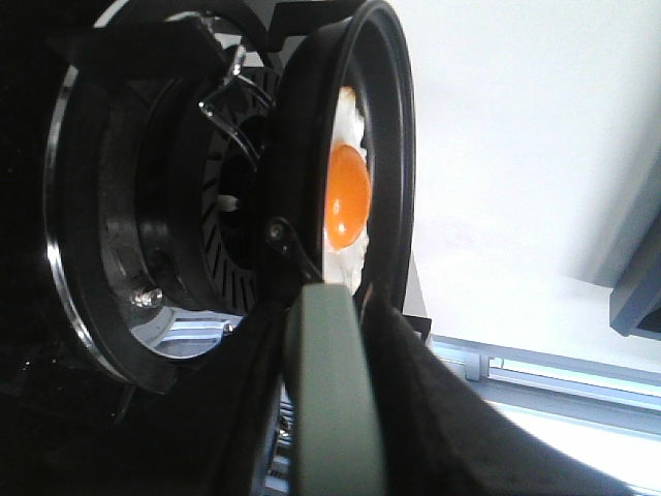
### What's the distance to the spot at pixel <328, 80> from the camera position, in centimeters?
roughly 16.1 cm

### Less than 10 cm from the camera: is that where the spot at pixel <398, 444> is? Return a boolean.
true

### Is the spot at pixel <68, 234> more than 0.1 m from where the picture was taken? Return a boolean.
true

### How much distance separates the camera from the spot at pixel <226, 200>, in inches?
roughly 8.1 in

